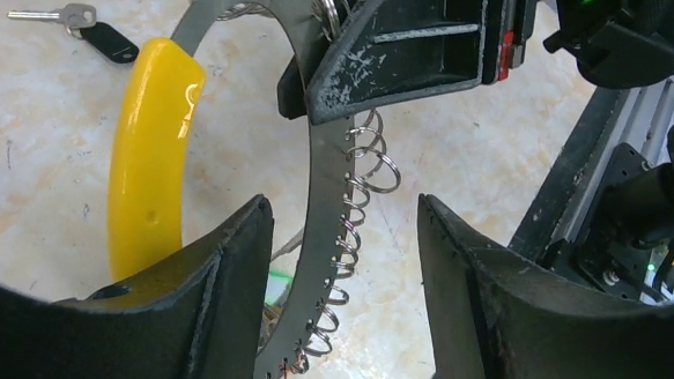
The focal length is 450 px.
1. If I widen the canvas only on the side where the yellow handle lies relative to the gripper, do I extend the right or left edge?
Left
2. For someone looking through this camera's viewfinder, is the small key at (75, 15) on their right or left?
Left
